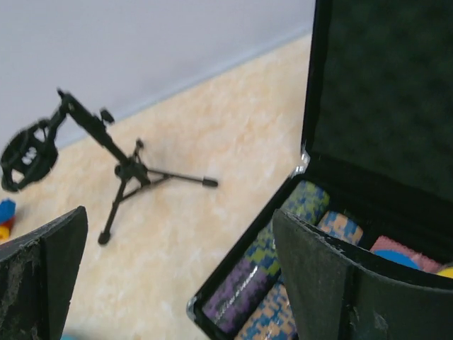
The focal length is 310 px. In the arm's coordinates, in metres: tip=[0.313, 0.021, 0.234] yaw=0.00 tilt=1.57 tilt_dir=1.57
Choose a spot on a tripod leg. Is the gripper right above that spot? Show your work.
Tripod leg: pixel (105, 235)
Where the gripper would land: (270, 311)
Gap right in the image ≈ -0.230 m
Gap up in the image ≈ 0.143 m
Image right, in the arm's axes = (cos(yaw), sin(yaw)) = (cos(0.00), sin(0.00)) = (1.000, 0.000)
Image up, in the arm's axes = (-sin(yaw), cos(yaw)) = (0.000, 1.000)
Move = gap right * image right + gap up * image up = -0.230 * (1.000, 0.000) + 0.143 * (0.000, 1.000) = (-0.230, 0.143) m
New position = tip + move = (0.313, 0.021) + (-0.230, 0.143) = (0.083, 0.164) m
Distance to move = sqrt((-0.230)^2 + 0.143^2) = 0.271 m
Lined up (within 0.02 m)? 0.271 >= 0.02, so no
